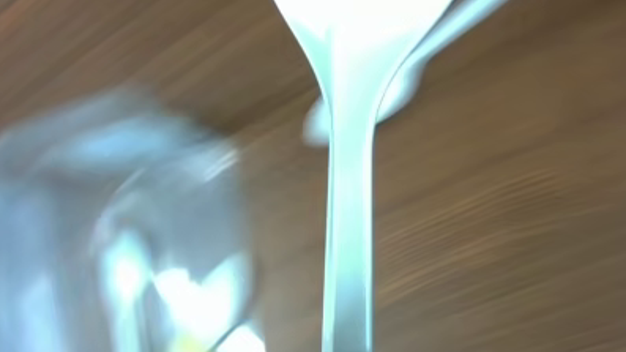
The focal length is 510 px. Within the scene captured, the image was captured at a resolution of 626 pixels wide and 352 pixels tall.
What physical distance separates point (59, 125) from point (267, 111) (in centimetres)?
20.0

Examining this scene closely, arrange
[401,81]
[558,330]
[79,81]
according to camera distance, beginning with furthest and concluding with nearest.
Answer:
[79,81] → [401,81] → [558,330]

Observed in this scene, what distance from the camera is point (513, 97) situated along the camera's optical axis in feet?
0.973

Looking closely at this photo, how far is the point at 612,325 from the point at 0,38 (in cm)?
54.2

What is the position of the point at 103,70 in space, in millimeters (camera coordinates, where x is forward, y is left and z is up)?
(434, 171, 86)

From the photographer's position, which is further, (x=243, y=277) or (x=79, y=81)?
(x=79, y=81)

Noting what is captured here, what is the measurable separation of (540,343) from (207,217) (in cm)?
23.6

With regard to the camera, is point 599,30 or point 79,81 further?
point 79,81

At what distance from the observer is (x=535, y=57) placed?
294mm

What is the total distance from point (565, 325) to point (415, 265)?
90 millimetres

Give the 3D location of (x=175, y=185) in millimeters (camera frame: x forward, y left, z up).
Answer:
(389, 101, -7)

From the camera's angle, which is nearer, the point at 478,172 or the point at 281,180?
the point at 478,172

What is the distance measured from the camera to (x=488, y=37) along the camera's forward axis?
1.007 ft

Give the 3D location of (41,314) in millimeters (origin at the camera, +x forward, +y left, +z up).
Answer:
(432, 223, -115)

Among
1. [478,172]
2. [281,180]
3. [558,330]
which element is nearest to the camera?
[558,330]

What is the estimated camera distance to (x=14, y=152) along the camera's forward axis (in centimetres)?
46.6

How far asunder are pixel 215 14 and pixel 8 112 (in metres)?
0.224

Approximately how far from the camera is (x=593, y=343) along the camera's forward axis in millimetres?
264

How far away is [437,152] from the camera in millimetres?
312

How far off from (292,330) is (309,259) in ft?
0.160

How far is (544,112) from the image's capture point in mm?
288

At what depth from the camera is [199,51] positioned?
0.396 meters

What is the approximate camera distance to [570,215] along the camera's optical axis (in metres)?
0.276
